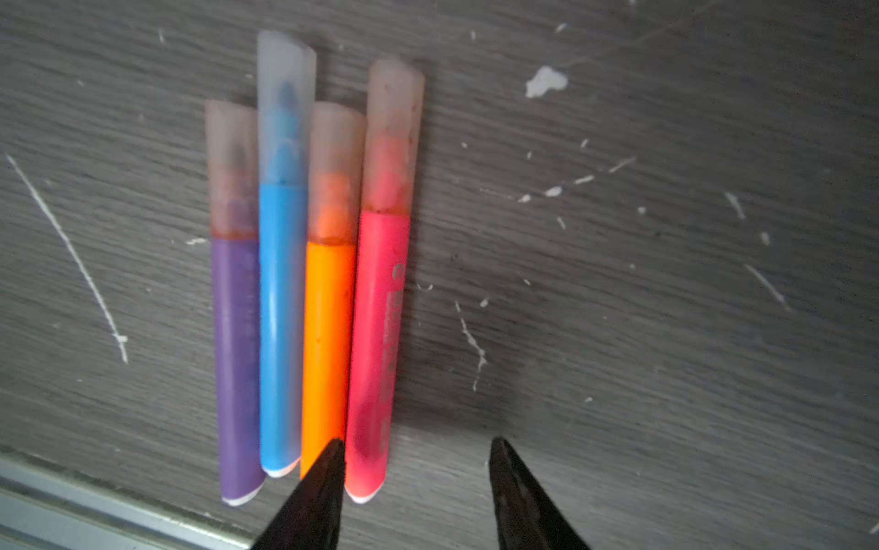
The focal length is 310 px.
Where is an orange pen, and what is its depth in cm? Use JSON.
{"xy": [337, 123], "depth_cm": 8.4}
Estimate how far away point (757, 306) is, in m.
0.092
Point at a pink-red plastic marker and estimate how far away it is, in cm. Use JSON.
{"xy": [395, 96], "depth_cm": 8.3}
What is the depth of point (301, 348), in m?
0.100
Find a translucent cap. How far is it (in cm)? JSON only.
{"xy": [230, 121], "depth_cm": 8.6}
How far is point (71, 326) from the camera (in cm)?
12.2
